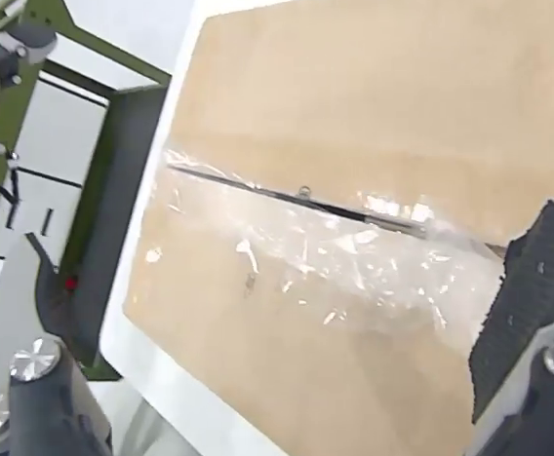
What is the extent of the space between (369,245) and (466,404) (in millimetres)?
77

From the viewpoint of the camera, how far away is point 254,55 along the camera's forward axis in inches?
11.73

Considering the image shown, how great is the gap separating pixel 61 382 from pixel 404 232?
0.494ft

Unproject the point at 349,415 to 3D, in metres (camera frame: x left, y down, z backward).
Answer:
(-0.030, 0.082, -0.204)

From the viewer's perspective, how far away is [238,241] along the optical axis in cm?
27.6

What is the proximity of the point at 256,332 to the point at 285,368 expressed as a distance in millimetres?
29

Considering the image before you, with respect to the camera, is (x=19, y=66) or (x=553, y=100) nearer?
(x=553, y=100)

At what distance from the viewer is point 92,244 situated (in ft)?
3.76

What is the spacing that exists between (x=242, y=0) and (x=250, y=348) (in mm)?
525

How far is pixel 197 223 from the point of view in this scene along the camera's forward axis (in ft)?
1.01

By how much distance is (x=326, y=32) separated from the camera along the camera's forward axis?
25.4cm

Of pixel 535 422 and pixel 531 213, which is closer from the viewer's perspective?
pixel 535 422

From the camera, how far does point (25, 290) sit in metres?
0.10

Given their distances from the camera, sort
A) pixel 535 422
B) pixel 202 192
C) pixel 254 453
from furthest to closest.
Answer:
pixel 254 453 > pixel 202 192 > pixel 535 422

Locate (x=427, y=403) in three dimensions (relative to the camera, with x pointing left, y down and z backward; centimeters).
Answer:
(-5.8, 6.9, -18.0)

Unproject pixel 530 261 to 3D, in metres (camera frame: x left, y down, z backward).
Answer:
(-0.050, 0.007, -0.091)

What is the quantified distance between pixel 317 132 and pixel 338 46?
4.8 cm

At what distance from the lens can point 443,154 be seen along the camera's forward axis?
0.625 feet

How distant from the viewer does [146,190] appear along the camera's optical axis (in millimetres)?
668

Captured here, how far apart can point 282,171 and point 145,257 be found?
5.47 inches

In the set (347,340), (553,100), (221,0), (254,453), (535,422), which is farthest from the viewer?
(221,0)

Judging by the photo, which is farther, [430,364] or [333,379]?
[333,379]

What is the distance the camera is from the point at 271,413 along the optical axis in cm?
23.6
